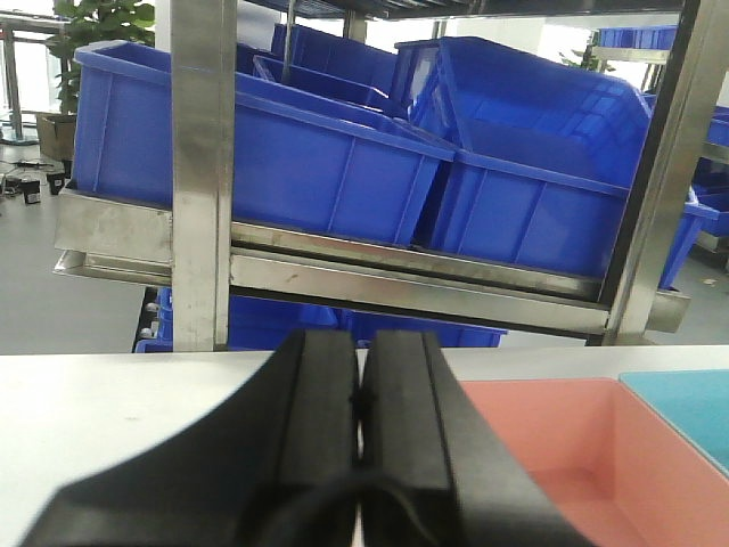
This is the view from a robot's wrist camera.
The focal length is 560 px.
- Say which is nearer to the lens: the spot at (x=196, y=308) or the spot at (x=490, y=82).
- the spot at (x=196, y=308)
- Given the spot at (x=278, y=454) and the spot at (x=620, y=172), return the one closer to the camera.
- the spot at (x=278, y=454)
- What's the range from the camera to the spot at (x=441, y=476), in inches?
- 2.7 in
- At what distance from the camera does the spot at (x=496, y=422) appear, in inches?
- 19.8 in
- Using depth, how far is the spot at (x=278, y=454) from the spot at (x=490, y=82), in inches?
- 41.6 in
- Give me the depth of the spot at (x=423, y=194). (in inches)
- 30.0 in
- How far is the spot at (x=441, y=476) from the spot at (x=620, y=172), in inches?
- 41.5 in
